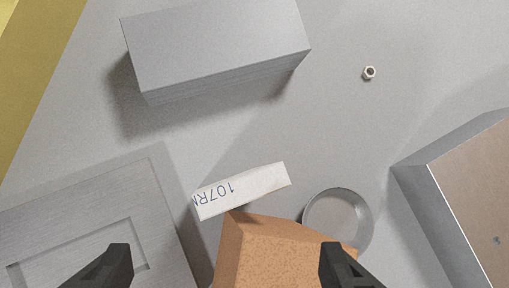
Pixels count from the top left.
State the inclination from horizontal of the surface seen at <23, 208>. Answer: approximately 0 deg
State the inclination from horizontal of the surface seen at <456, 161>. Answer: approximately 0 deg
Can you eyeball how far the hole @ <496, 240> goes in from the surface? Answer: approximately 3 mm
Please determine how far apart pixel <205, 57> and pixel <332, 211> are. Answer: approximately 151 mm
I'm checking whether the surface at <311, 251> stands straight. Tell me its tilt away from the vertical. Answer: approximately 90 deg
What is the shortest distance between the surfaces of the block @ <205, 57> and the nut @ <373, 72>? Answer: approximately 58 mm
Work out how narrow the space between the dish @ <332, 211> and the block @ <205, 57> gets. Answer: approximately 97 mm
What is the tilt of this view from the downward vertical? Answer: approximately 11 deg
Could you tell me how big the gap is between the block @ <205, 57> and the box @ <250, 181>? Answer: approximately 67 mm
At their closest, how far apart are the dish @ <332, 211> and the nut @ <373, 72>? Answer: approximately 95 mm
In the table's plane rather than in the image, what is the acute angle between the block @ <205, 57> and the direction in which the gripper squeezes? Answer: approximately 18 deg
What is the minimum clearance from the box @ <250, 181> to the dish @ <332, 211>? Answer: approximately 38 mm
